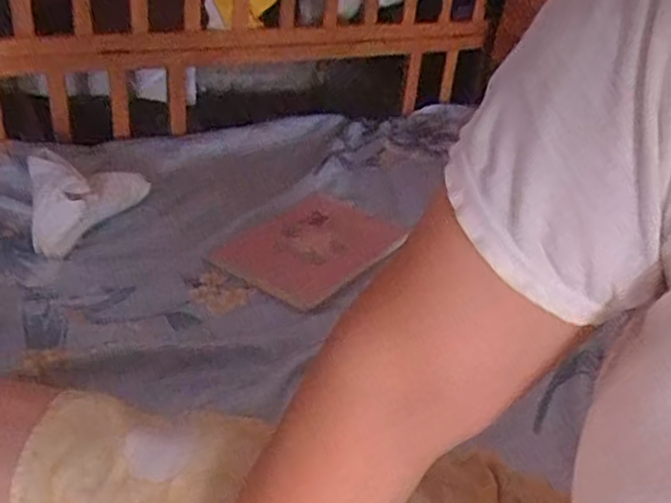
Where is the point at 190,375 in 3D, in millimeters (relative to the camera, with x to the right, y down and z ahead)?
(-152, 130, 684)

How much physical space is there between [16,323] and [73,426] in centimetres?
26.5

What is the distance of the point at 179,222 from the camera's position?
0.955 meters

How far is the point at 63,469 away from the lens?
0.479 metres

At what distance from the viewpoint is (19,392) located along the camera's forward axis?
555mm

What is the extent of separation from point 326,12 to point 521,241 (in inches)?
44.76

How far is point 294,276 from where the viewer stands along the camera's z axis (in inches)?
34.80

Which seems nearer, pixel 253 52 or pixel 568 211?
pixel 568 211

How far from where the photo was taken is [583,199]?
0.245 meters

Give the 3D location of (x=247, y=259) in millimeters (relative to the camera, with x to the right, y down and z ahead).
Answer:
(-120, 11, 894)

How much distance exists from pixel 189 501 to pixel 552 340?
261mm

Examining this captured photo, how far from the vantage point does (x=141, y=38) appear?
1029 millimetres

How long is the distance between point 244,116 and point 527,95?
1.417 m

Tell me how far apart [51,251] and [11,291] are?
0.081 m

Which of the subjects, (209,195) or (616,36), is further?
(209,195)

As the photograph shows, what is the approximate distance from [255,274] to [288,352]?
17.3 centimetres

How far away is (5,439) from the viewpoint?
52.4cm

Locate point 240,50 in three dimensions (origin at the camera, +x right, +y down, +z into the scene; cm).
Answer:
(-16.8, -35.6, 116.5)

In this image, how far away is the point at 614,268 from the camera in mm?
256

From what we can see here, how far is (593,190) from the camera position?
0.242 m

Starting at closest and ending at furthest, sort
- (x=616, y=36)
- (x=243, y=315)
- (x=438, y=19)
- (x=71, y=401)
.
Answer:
(x=616, y=36), (x=71, y=401), (x=243, y=315), (x=438, y=19)

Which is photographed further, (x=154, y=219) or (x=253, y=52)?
(x=253, y=52)

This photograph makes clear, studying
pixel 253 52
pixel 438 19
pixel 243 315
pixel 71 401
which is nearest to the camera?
pixel 71 401
